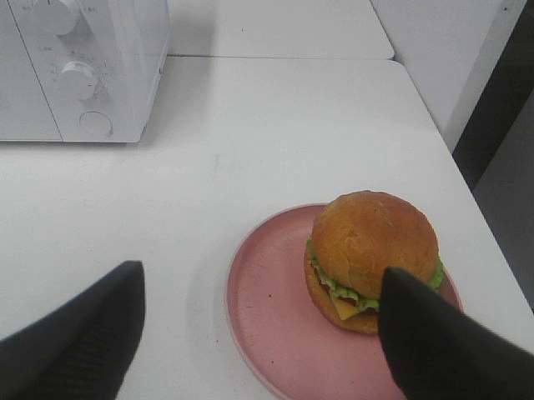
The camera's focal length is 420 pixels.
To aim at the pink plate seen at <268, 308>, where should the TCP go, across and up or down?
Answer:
Right: 0.5 cm, then down: 16.6 cm
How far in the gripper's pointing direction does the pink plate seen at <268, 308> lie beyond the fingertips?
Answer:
20.9 cm
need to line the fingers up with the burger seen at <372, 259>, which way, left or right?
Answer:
Right
